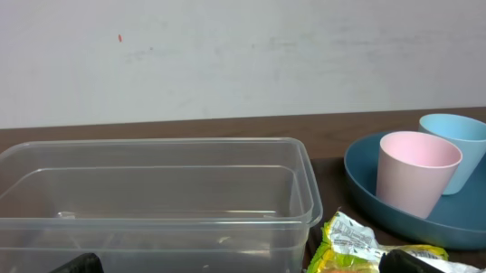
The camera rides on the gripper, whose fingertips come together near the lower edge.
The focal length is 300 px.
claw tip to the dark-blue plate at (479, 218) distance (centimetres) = 35.5
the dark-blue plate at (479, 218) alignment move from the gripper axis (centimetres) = 26.6 right and 12.7 down
